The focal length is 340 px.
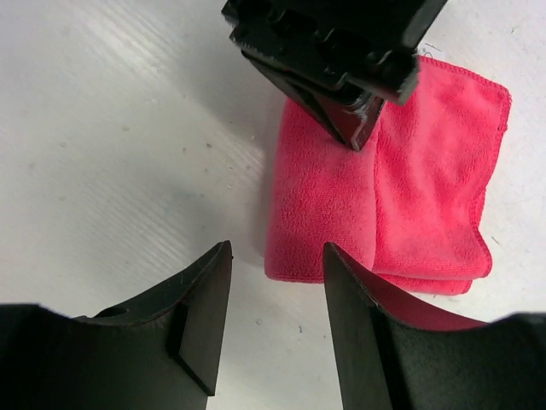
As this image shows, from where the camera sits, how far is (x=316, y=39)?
0.346ft

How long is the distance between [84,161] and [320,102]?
149mm

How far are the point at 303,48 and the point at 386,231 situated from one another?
0.141 metres

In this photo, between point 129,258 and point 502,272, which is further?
point 502,272

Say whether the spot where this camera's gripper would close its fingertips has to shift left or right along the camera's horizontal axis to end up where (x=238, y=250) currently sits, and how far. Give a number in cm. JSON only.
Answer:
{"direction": "left", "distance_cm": 2.6}

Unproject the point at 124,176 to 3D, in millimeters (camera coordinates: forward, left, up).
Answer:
(204, 95, 21)

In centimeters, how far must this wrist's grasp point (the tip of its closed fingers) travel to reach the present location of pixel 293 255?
4.3

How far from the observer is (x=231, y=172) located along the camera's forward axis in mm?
217

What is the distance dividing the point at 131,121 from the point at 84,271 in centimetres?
9.6

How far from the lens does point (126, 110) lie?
200 millimetres

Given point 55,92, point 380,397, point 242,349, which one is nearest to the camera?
point 380,397

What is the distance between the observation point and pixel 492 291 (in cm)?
26.8

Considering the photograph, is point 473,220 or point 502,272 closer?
point 473,220

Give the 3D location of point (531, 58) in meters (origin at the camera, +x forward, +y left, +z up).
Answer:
(0.251, -0.191, 0.115)

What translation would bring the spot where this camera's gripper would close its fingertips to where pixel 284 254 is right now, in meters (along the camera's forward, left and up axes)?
(0.042, -0.004, -0.007)

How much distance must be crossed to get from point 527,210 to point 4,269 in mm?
371

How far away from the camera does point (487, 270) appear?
22.4cm

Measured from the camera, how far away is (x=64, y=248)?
0.662 feet

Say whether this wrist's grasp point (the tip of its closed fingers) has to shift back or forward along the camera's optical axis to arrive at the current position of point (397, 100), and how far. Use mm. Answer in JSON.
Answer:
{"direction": "back", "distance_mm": 50}

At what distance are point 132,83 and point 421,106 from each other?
18.4 centimetres

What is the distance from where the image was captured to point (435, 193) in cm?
23.1

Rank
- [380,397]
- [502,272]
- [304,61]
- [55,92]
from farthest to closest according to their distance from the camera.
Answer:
[502,272] > [55,92] > [304,61] > [380,397]

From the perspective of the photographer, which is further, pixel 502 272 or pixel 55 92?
pixel 502 272

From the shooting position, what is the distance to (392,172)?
22.1cm

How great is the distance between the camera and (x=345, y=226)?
0.188 metres

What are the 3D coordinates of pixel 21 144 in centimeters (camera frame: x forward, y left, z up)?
(19.1, 14.9, 3.8)

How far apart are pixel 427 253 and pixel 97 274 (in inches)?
8.35
